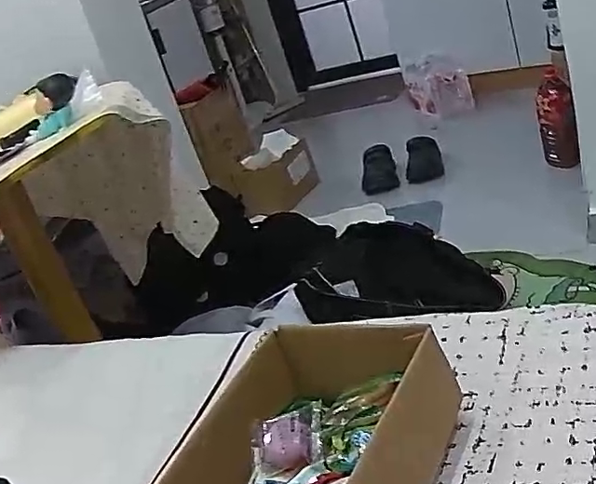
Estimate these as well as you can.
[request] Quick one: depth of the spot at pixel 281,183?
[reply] 222 cm
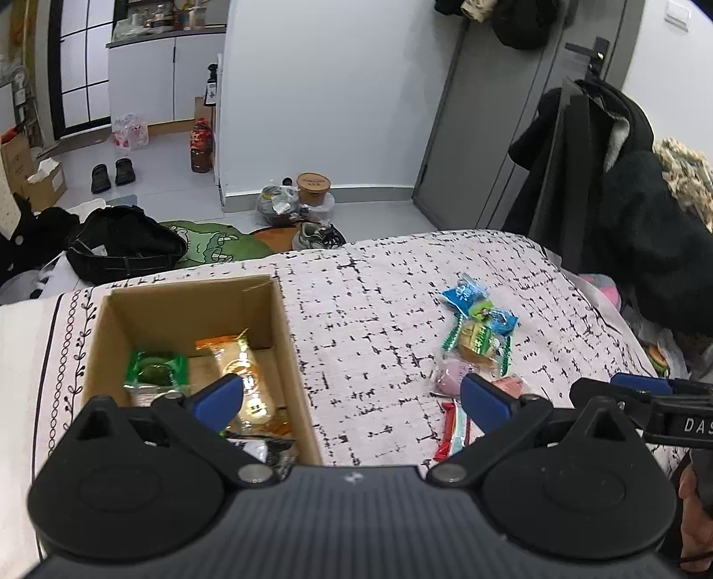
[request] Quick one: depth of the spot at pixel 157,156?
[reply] 159 cm
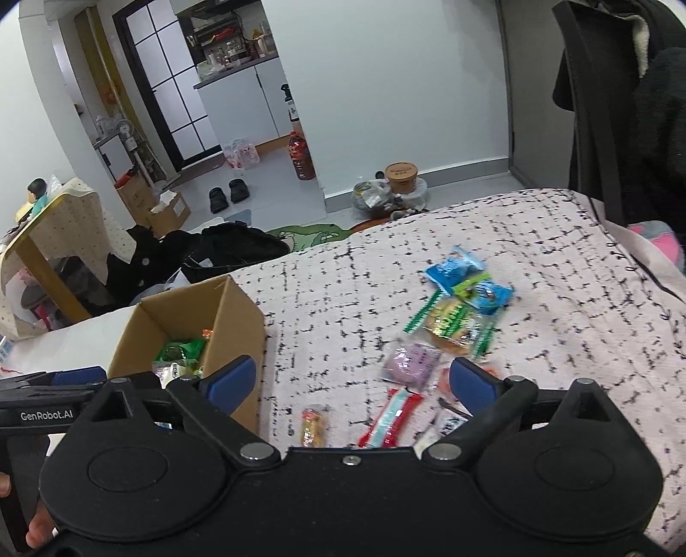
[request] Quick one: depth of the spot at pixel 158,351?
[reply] 37 cm
